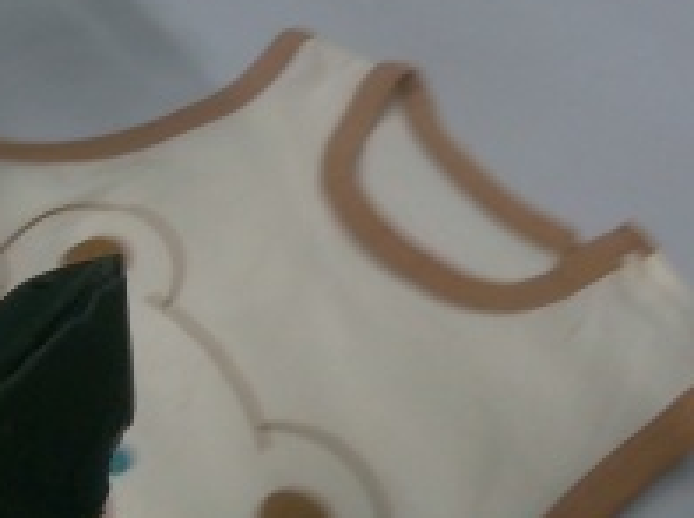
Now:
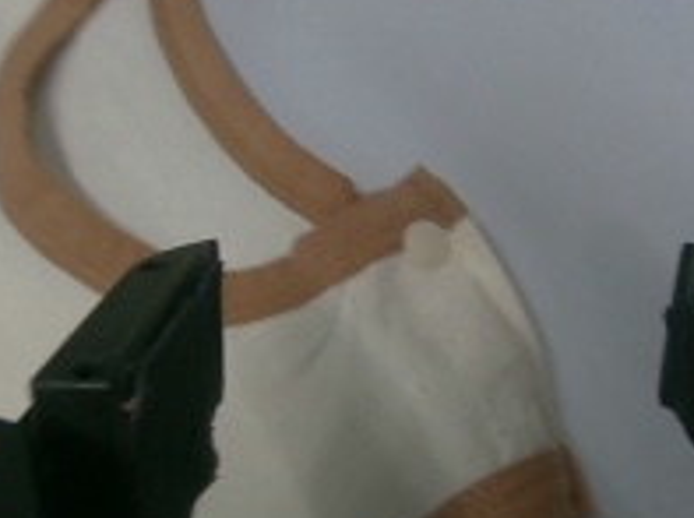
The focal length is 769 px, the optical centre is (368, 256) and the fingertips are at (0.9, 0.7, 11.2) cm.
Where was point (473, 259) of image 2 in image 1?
[667, 272]
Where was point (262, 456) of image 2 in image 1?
[548, 384]
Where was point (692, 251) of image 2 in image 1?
out of view
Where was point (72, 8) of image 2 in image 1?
[361, 127]
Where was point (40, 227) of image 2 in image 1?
[381, 254]
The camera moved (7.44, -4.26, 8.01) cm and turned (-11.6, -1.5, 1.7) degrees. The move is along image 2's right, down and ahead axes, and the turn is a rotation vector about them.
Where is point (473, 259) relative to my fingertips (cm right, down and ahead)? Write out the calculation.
In image 1: (667, 272)
Lens distortion: small
Corrected for the turn = (667, 272) rotated by (11.6, 1.5, -1.7) degrees = (694, 105)
Parallax in x = 694 - 473 = 221 px
Pixels from centre = 694 - 368 = 326 px
Depth = (focal length × move right - pixels from centre × move ahead) / parallax = (769 × 7.44 - 326 × 8.01) / 221 = (5721.36 - 2611.26) / 221 = 3110.1 / 221 = 14.1 cm
Right of the camera = (x - centre x) × depth / focal length = (473 - 368) × 14.1 / 769 = 1.9 cm
Down from the camera = (y - centre y) × depth / focal length = (259 - 256) × 14.1 / 769 = 0.1 cm
Offset = (right, down, depth) - fingertips = (1.9, 0.1, 14.1) - (0.9, 0.7, 11.2) = (1.0, -0.6, 2.9) cm
Between the fingers? no
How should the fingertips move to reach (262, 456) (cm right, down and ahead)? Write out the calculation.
In image 1: (548, 384)
Lens distortion: small
Corrected for the turn = (548, 384) rotated by (11.6, 1.5, -1.7) degrees = (568, 222)
Parallax in x = 568 - 262 = 306 px
Pixels from centre = 568 - 368 = 200 px
Depth = (focal length × move right - pixels from centre × move ahead) / parallax = (769 × 7.44 - 200 × 8.01) / 306 = (5721.36 - 1602) / 306 = 4119.36 / 306 = 13.5 cm
Right of the camera = (x - centre x) × depth / focal length = (262 - 368) × 13.5 / 769 = -1.9 cm
Down from the camera = (y - centre y) × depth / focal length = (456 - 256) × 13.5 / 769 = 3.5 cm
Offset = (right, down, depth) - fingertips = (-1.9, 3.5, 13.5) - (0.9, 0.7, 11.2) = (-2.8, 2.8, 2.3) cm
Between the fingers? no
